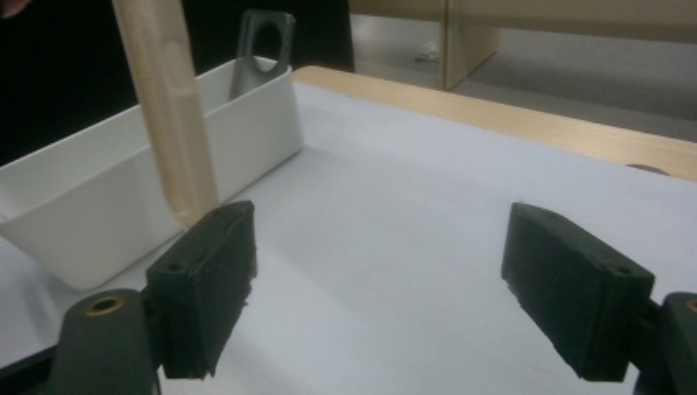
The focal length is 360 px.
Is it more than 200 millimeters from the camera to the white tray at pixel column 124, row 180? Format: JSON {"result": true}
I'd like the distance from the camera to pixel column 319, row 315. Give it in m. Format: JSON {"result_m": 0.256}
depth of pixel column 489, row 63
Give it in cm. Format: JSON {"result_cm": 205.7}
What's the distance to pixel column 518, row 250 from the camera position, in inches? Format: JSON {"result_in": 3.6}
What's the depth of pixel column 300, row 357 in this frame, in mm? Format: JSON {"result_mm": 235}
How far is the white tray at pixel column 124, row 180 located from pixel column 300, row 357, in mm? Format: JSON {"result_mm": 195}
